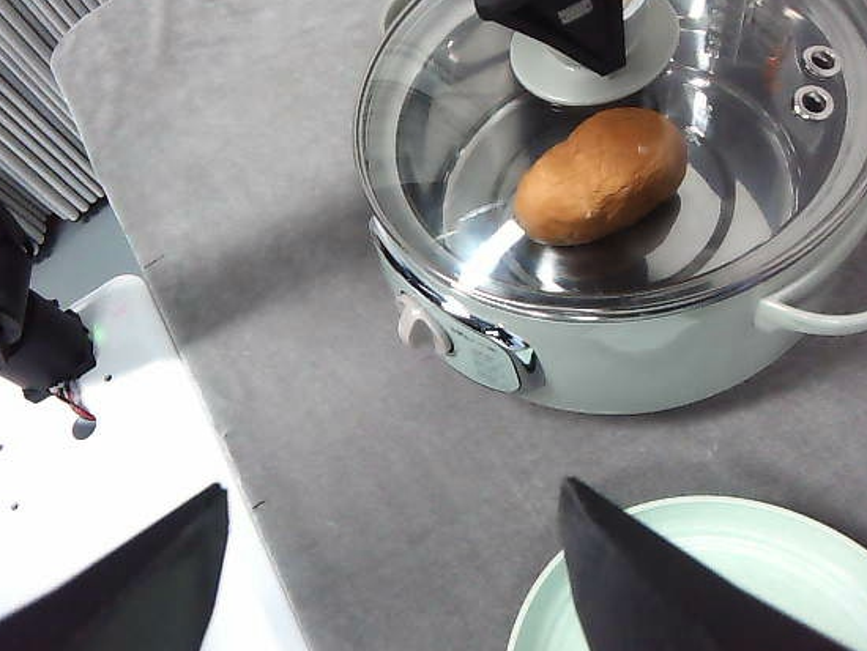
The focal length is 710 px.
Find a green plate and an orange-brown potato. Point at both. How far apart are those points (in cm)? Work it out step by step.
Green plate: at (803, 566), depth ~ 34.1 cm
Orange-brown potato: at (598, 172), depth ~ 36.1 cm
Gap across the image ~ 21.3 cm
Depth gap = 36.1 - 34.1 = 2.0 cm
Total distance = sqrt(gap across the image**2 + depth gap**2) = sqrt(21.3**2 + 2.0**2) = 21.4 cm
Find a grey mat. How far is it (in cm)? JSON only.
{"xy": [349, 429], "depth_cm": 44.9}
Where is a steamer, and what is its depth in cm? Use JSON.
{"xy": [615, 336], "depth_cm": 29.9}
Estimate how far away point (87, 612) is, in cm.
8.1
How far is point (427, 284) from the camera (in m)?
0.34
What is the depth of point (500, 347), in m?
0.33
